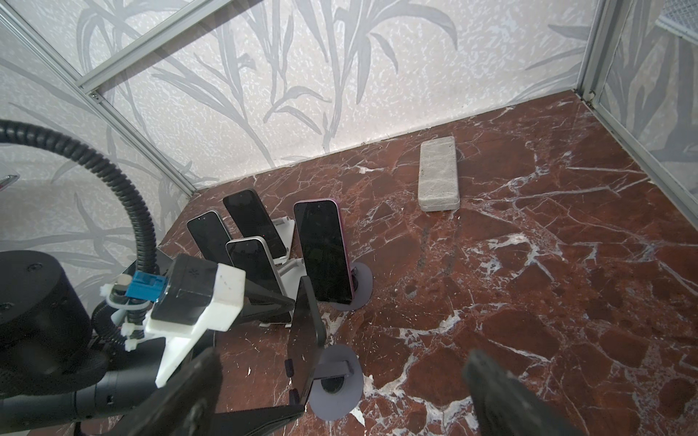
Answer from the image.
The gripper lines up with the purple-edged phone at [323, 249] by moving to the left.
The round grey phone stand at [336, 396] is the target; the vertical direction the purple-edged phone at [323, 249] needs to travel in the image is down.
